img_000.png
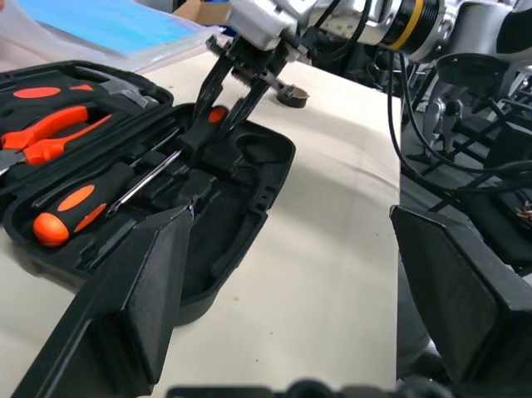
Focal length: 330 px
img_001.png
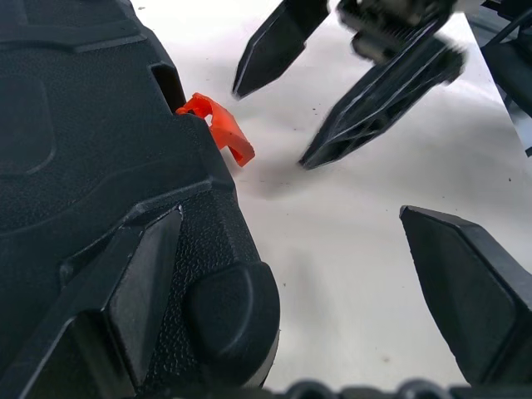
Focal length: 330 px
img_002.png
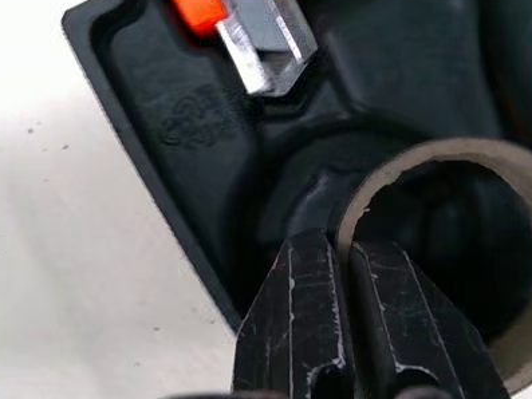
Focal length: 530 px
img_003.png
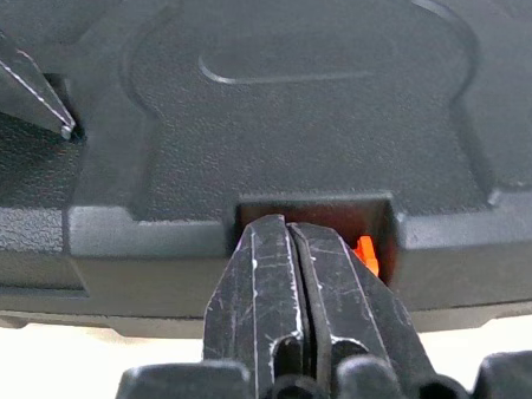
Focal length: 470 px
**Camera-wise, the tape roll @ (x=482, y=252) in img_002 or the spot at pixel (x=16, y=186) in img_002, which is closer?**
the tape roll @ (x=482, y=252) in img_002

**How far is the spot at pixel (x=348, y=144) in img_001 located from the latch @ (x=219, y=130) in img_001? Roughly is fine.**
6 centimetres

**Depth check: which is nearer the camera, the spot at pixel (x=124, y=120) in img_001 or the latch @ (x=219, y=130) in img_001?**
the spot at pixel (x=124, y=120) in img_001

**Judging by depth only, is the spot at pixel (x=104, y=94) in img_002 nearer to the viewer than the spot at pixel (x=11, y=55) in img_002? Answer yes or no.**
yes

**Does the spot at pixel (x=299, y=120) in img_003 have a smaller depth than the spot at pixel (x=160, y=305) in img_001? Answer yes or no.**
no

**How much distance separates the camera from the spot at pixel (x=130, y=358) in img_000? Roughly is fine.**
6 centimetres

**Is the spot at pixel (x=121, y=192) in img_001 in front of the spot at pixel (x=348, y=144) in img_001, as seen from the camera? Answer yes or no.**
yes

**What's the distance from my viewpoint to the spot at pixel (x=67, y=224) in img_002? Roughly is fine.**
14 centimetres

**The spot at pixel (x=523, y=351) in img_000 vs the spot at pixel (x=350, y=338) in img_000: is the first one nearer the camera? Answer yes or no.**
yes

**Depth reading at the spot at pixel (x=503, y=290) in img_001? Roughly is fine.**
6 centimetres

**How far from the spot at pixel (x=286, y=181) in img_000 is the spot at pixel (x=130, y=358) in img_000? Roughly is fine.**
29 centimetres

